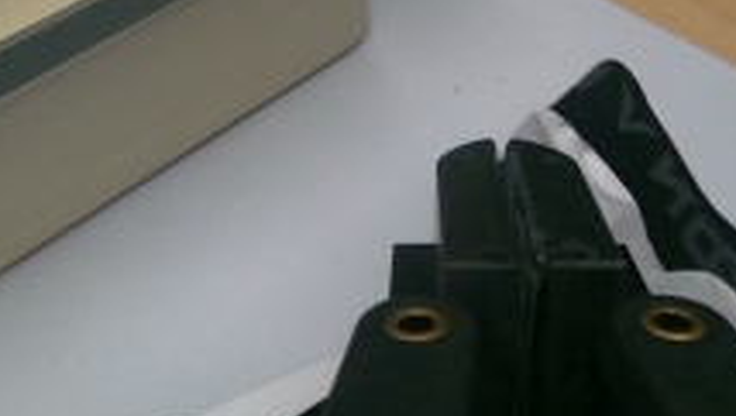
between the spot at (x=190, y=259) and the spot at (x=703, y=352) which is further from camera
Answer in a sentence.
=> Comparing how far the spot at (x=190, y=259) and the spot at (x=703, y=352) are from the camera, the farther is the spot at (x=190, y=259).
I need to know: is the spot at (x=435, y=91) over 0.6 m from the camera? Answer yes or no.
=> no
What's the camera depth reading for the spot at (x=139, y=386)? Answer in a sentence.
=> The spot at (x=139, y=386) lies at roughly 0.254 m from the camera.
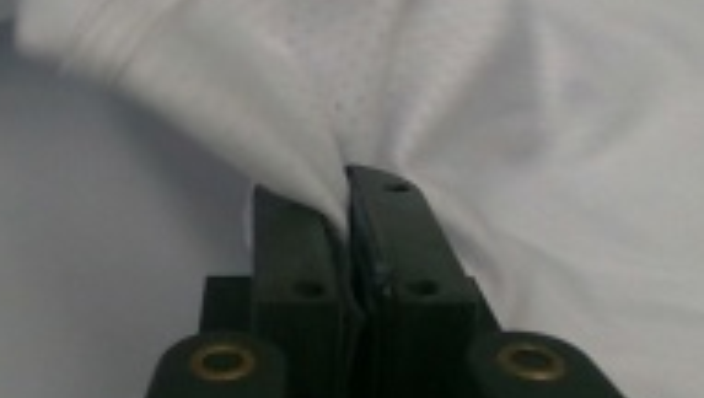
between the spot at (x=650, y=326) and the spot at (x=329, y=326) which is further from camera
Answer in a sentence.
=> Comparing how far the spot at (x=650, y=326) and the spot at (x=329, y=326) are from the camera, the farther is the spot at (x=650, y=326).
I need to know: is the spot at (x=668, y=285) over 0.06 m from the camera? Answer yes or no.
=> yes
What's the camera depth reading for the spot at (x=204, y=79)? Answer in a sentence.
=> The spot at (x=204, y=79) lies at roughly 0.107 m from the camera.
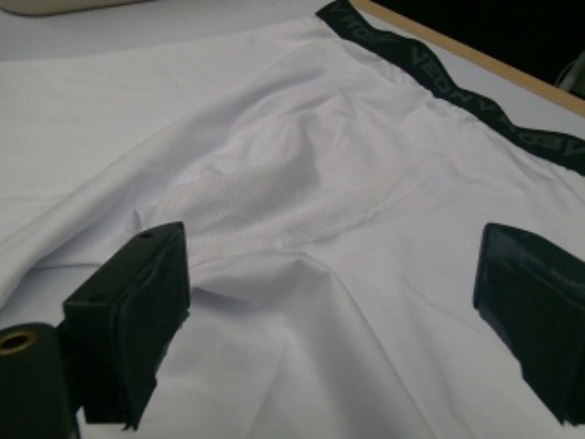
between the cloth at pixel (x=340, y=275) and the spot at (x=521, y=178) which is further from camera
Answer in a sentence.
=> Comparing how far the cloth at pixel (x=340, y=275) and the spot at (x=521, y=178) are from the camera, the farther is the spot at (x=521, y=178).
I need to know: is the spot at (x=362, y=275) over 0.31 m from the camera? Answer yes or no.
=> no
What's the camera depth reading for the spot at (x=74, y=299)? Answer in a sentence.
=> The spot at (x=74, y=299) lies at roughly 0.065 m from the camera.
